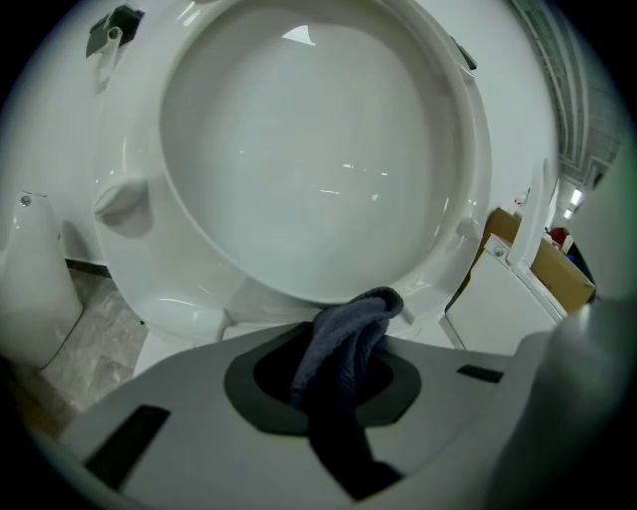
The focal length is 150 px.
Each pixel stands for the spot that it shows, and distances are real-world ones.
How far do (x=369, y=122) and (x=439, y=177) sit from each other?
99 millimetres

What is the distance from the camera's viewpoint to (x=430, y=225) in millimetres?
149

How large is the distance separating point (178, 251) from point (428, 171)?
255mm

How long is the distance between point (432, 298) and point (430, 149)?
0.17m

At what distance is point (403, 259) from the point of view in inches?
5.92

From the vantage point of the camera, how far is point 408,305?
0.15 meters

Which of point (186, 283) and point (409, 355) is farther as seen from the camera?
point (186, 283)

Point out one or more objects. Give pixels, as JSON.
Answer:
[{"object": "cloth", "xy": [348, 324]}]

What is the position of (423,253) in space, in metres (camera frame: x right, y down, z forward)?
(0.125, 0.003, 0.155)

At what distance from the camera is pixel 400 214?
0.14 m

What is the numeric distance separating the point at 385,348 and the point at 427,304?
0.414 ft

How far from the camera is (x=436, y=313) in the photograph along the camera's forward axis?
14.3cm

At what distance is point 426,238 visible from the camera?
15.3cm

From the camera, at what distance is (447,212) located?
0.15 meters

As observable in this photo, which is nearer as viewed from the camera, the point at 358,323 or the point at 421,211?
the point at 358,323

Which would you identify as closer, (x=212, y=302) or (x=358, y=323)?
(x=358, y=323)

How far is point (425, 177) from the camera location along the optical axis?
0.13 m

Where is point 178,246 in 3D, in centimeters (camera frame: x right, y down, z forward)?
(-11.9, -0.4, 10.2)
